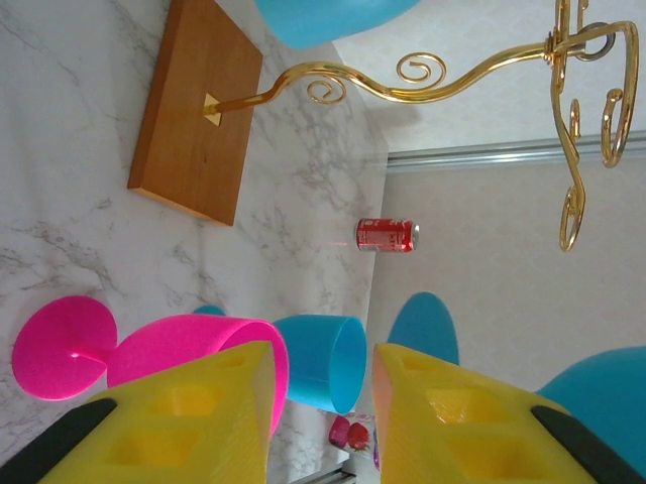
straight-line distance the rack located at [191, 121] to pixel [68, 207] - 13.5 cm
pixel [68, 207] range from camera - 28.9 cm
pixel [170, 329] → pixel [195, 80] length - 25.5 cm
